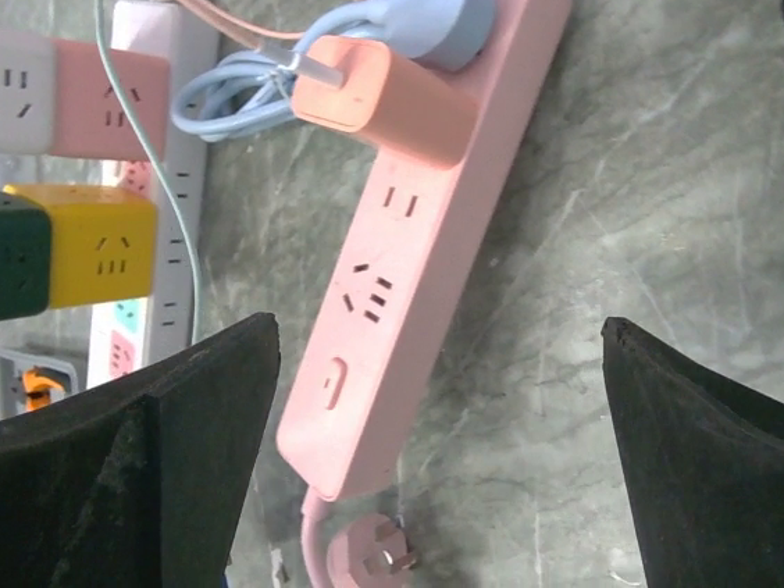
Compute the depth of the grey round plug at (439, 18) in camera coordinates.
19.1 centimetres

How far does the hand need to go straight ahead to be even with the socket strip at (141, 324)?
12.6 centimetres

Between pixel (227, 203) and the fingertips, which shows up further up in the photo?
pixel (227, 203)

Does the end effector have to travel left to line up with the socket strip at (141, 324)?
yes

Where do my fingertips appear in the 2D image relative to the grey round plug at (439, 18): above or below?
below

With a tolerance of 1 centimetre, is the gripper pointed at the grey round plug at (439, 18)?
no

